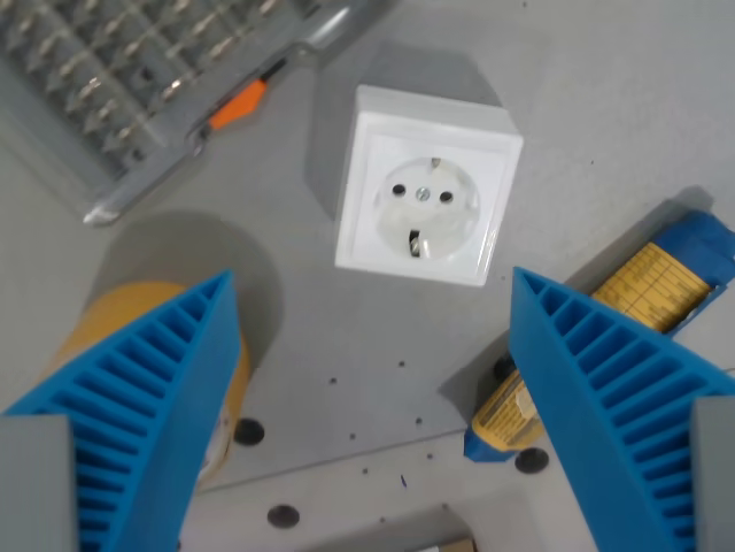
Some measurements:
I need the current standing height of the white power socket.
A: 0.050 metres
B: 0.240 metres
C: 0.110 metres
A: 0.050 metres
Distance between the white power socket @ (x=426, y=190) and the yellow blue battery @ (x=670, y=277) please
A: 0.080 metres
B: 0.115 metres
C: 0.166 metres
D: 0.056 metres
B: 0.115 metres
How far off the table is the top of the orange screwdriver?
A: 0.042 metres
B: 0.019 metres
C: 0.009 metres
B: 0.019 metres
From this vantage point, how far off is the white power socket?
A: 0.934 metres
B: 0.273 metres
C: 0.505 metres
B: 0.273 metres
